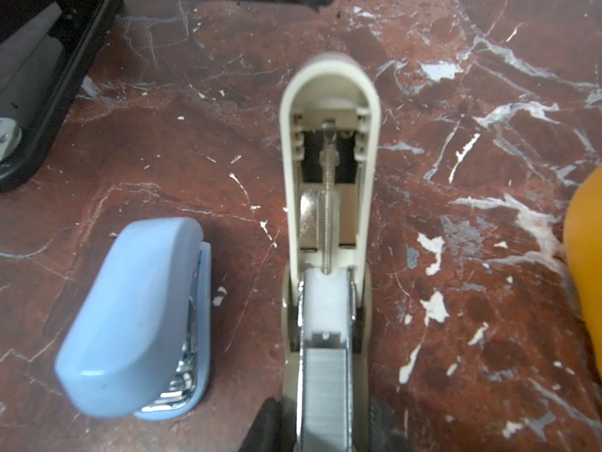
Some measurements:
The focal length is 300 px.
In this picture, how far from the camera is the light blue mini stapler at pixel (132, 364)? Measure in metres. Answer: 0.074 m.
Could you work out how far sideways the hand needs to shift to line up with the light blue mini stapler? Measure in metres. Answer: Left 0.045 m.
